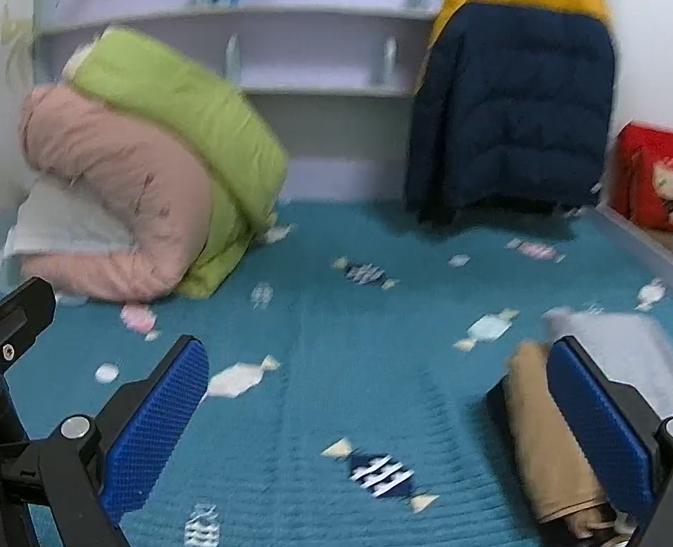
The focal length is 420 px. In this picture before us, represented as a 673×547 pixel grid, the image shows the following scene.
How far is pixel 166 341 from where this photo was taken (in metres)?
0.765

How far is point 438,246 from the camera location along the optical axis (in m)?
1.138

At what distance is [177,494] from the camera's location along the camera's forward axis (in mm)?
487

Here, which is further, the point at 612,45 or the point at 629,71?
the point at 629,71

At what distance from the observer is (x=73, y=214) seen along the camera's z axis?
82.9cm

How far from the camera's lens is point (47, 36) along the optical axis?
3.492 feet

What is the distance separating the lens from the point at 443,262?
1059mm

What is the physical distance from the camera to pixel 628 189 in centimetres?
135.8

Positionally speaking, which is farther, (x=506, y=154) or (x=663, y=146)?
(x=663, y=146)

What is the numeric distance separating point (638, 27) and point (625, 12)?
8.9 centimetres

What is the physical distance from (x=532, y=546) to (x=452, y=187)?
2.804ft

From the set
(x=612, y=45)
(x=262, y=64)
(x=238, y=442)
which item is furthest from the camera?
(x=262, y=64)

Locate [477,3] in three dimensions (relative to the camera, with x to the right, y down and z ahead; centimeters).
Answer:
(33.4, -64.9, 83.4)

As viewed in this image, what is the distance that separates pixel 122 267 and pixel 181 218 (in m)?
0.169

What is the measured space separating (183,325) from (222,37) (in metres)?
0.885

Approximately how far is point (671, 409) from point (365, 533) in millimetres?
415

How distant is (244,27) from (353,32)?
341mm

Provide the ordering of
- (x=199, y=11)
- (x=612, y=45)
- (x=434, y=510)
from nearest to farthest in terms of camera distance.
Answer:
(x=434, y=510), (x=612, y=45), (x=199, y=11)

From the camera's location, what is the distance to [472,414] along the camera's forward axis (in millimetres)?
620

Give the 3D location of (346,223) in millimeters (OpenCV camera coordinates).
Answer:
(30, -148, 1258)

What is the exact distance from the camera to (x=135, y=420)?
8.4 cm

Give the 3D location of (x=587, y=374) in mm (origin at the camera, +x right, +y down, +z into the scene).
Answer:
(62, 27, 92)

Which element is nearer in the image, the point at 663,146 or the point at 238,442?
the point at 238,442
